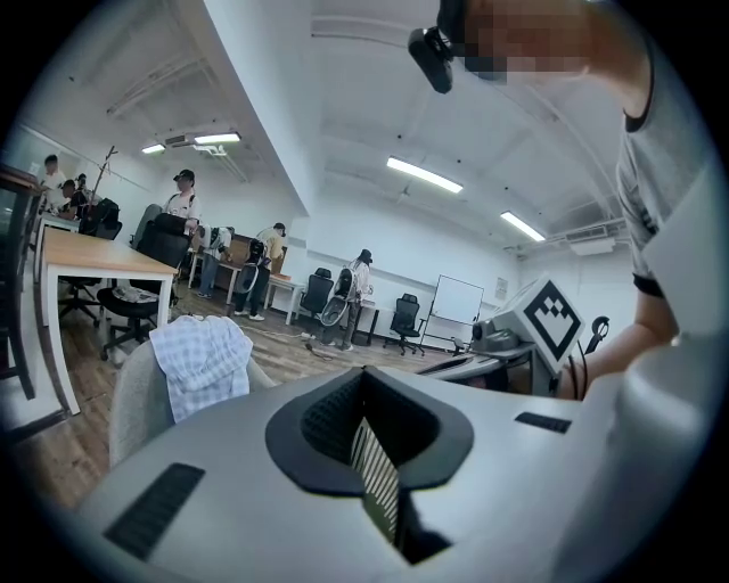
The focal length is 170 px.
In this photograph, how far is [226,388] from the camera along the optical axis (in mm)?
221

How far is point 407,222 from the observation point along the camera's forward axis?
130.82 inches

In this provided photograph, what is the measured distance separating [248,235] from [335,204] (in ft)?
6.162

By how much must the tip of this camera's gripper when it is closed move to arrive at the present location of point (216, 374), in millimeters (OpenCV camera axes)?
(-240, 84, 99)

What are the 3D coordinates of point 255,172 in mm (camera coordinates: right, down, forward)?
(-2368, -2580, 3034)

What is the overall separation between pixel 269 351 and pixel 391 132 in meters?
3.214

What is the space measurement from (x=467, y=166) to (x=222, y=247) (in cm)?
421.5

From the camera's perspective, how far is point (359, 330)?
311.4 centimetres

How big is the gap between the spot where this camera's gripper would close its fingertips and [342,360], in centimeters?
201.6

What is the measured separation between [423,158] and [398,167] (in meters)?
0.712

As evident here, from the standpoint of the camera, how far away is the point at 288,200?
123.81 inches

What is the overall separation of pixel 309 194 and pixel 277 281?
154.7cm

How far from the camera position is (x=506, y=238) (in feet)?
10.474

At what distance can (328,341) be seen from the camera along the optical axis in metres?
2.273

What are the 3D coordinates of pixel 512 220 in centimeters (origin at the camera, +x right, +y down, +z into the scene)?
(242.4, -110.4, 216.1)

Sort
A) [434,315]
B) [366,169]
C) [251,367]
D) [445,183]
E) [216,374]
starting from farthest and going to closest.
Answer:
[434,315] → [366,169] → [445,183] → [251,367] → [216,374]

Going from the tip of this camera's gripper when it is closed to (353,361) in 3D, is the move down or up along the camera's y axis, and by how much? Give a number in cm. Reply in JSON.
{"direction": "down", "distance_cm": 83.6}

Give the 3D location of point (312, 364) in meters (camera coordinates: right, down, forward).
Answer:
(-0.510, 0.789, 1.643)

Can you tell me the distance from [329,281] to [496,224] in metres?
3.808

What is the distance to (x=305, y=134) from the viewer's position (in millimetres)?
1701

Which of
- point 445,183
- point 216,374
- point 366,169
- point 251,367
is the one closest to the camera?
point 216,374

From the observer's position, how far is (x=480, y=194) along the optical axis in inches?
100.14

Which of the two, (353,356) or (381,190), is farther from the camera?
(381,190)

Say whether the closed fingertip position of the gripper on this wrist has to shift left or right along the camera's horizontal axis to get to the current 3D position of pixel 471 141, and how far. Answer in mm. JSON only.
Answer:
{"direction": "right", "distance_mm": 1463}

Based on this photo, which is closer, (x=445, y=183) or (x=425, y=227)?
(x=445, y=183)

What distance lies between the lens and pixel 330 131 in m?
2.040
